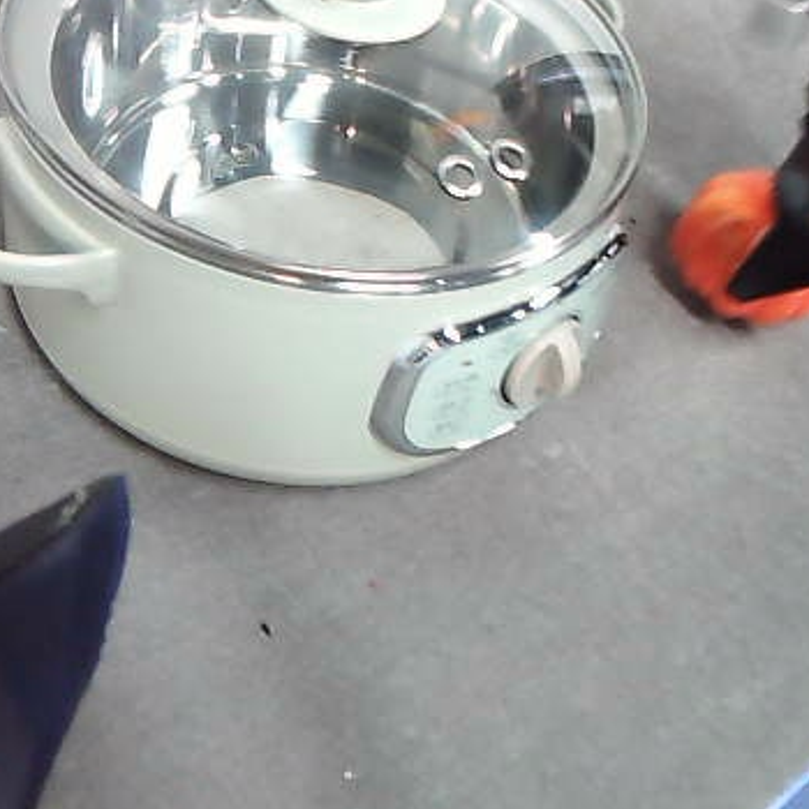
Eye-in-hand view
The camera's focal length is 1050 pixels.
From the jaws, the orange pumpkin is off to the right as seen in the photo.
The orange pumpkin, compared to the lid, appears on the right side in the image.
